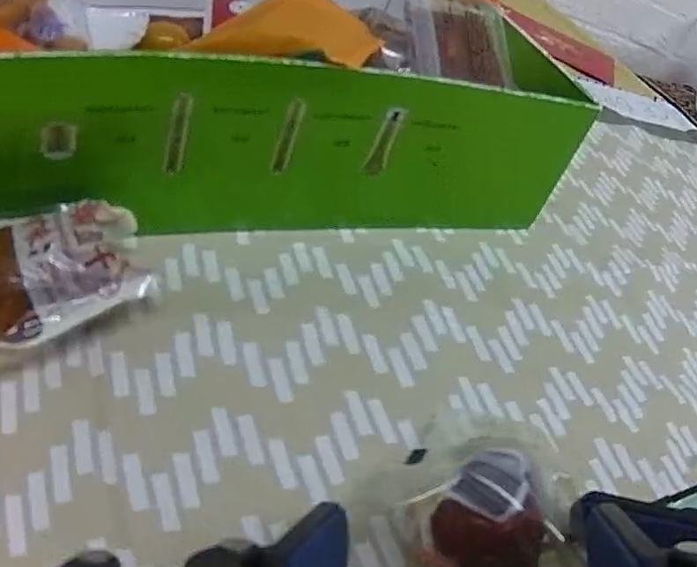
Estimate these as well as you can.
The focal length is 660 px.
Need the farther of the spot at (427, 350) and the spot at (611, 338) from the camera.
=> spot at (611, 338)
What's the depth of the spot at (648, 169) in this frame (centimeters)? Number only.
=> 39.9
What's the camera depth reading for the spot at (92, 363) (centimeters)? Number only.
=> 17.9
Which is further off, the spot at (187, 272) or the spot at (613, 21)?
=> spot at (613, 21)
